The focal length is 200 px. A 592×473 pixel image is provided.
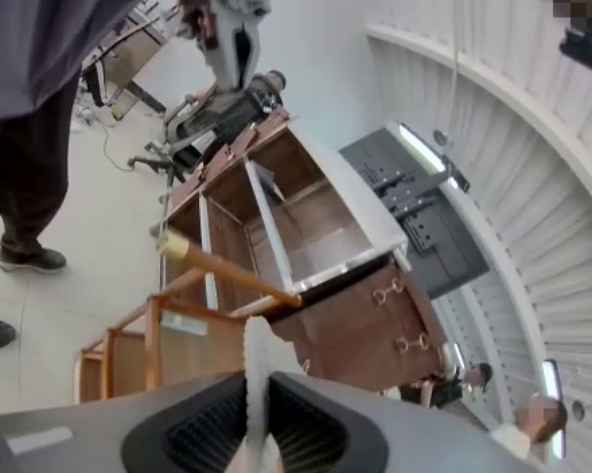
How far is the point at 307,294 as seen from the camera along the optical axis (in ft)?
1.68

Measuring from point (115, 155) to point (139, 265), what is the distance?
2.974 feet

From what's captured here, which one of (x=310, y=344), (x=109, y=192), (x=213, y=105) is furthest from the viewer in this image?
(x=213, y=105)

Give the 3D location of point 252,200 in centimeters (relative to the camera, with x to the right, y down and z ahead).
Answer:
(-25.8, -21.9, 120.8)

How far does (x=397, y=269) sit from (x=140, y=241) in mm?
1256

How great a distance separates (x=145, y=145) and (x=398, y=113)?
363.3 centimetres

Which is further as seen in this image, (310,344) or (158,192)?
(158,192)

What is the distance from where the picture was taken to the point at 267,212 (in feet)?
2.39

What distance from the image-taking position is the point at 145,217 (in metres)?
1.11

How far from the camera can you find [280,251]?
2.064 feet

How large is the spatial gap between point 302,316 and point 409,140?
302.2 cm

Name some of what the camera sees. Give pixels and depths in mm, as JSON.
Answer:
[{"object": "wooden table", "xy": [180, 337], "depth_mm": 276}]

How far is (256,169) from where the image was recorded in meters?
0.83

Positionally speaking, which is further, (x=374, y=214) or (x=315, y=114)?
(x=315, y=114)

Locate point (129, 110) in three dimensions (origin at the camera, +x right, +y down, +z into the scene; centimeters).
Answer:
(-155.1, -133.6, 148.6)

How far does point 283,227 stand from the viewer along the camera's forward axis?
83.6 centimetres

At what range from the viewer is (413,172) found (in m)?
1.26

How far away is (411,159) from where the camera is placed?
4.352 ft
